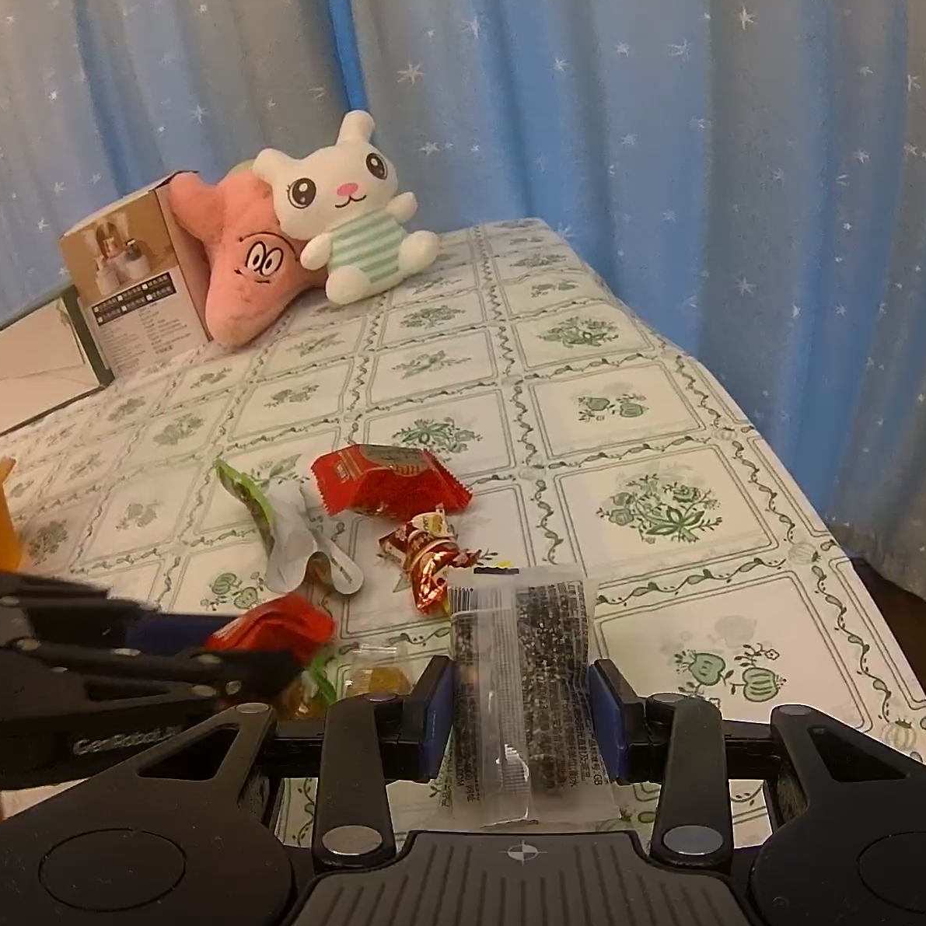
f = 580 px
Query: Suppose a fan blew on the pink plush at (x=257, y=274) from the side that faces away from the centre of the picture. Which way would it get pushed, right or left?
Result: Right
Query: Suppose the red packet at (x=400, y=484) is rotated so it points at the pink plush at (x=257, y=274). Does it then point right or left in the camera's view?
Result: Left
